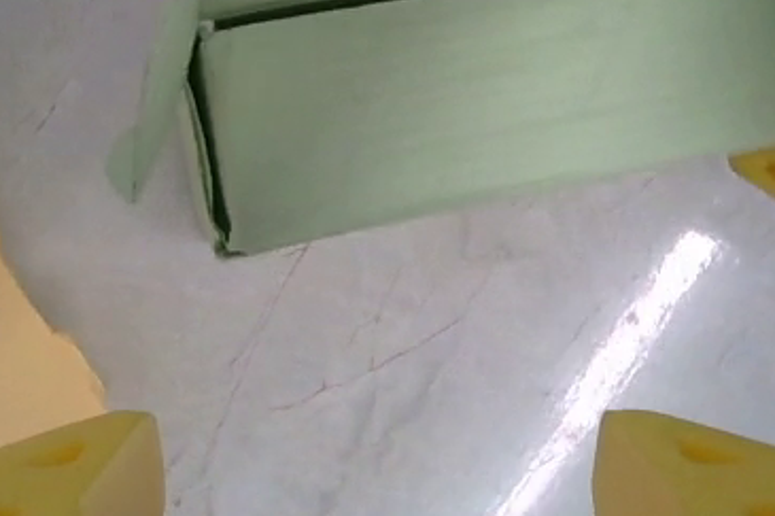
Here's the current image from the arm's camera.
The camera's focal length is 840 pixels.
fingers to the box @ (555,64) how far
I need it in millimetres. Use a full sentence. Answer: The box @ (555,64) lies roughly 77 millimetres from the fingertips.
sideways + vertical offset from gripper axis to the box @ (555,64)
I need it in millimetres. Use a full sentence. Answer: The alignment correction needed for the box @ (555,64) in the gripper's own frame is 31 millimetres right and 21 millimetres up.
